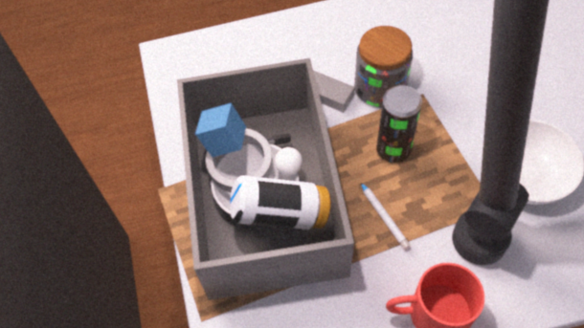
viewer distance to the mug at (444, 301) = 881 millimeters
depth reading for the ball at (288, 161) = 912 millimeters
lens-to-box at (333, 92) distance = 1037 millimeters
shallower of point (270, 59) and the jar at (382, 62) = The jar at (382, 62)
